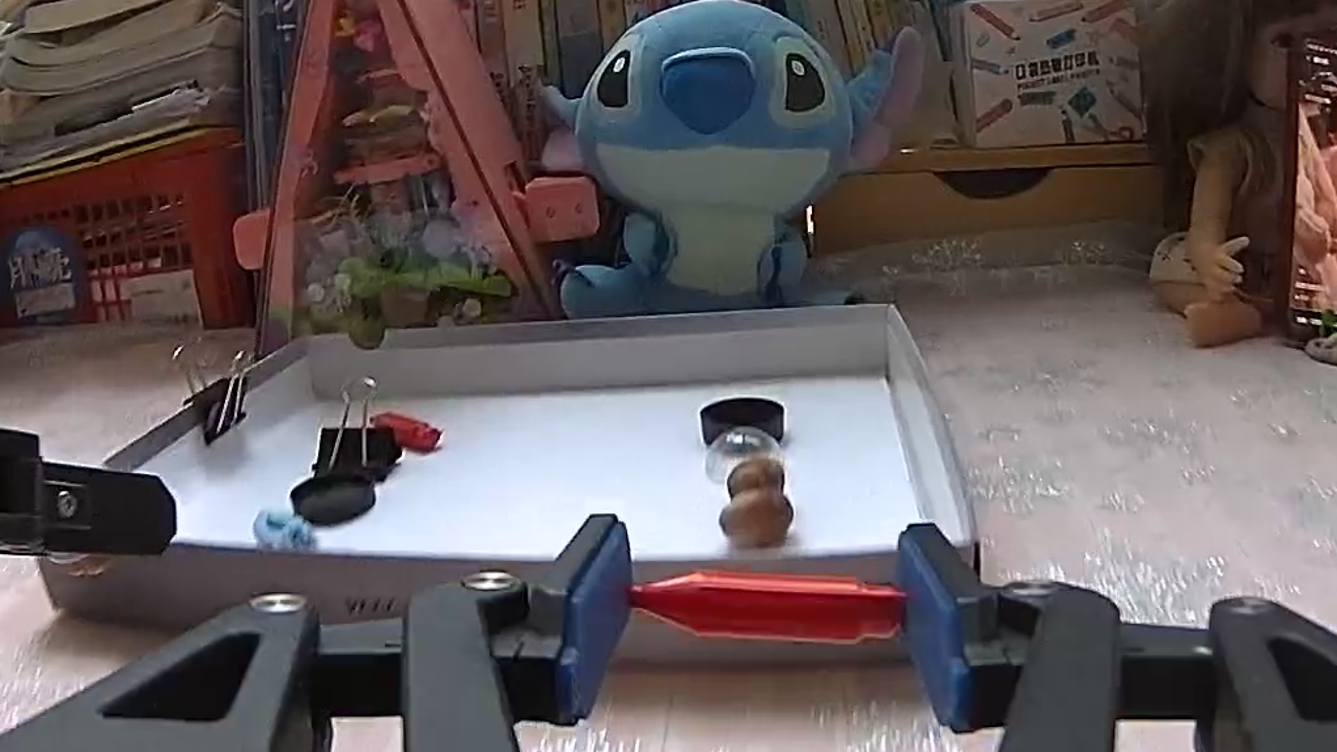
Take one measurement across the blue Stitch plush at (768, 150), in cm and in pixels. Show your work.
Actual size: about 18.0 cm
Endpoints: (581, 162), (890, 143)
Size in pixels = sqrt((890 - 581)^2 + (162 - 143)^2) = 310 px
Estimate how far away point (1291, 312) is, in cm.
46.0
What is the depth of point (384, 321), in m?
0.524
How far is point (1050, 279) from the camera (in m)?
0.587
